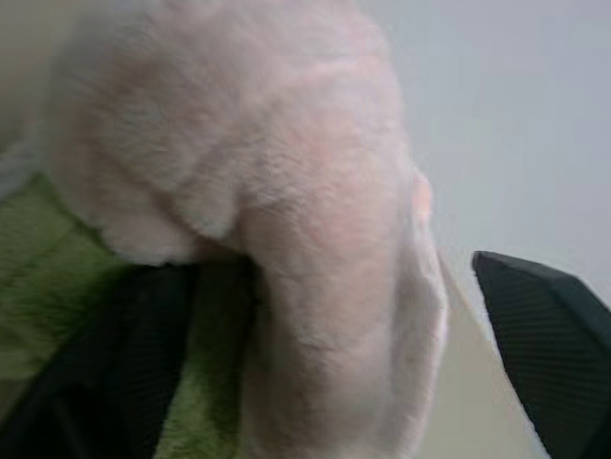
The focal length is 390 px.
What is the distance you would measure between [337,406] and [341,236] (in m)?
0.035

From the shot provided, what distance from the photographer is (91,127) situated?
2.38 inches

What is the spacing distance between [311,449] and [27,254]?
6.6 centimetres

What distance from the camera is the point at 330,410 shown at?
0.245 ft

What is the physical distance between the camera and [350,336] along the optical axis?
70 mm

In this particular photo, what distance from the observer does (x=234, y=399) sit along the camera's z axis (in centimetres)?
8.8

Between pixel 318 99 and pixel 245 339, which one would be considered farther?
pixel 245 339

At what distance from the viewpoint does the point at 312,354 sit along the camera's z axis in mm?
69

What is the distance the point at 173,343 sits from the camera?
0.252 feet

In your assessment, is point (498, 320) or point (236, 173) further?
point (498, 320)

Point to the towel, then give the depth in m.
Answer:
(282, 191), 0.060 m

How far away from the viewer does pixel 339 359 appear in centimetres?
7.1

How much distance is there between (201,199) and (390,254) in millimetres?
35

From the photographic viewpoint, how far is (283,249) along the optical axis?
63mm

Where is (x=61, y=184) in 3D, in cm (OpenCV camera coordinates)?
(-4.4, -0.8, 6.8)

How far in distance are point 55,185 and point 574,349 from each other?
9.5cm

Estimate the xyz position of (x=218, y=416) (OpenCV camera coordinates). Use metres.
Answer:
(-0.020, 0.043, 0.088)
